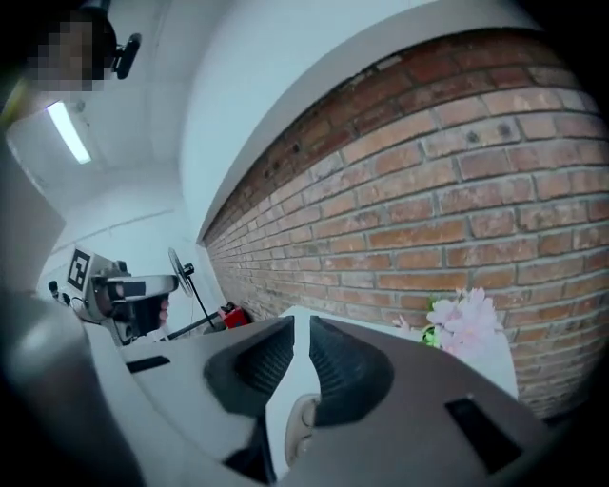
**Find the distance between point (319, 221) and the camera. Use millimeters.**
455 millimeters.

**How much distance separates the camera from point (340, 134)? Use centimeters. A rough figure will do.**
32 centimeters.

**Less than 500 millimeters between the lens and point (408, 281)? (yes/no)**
Yes.

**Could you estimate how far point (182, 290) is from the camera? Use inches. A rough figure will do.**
73 inches.

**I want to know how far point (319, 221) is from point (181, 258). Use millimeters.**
2550 millimeters.

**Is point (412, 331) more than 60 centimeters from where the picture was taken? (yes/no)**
No.

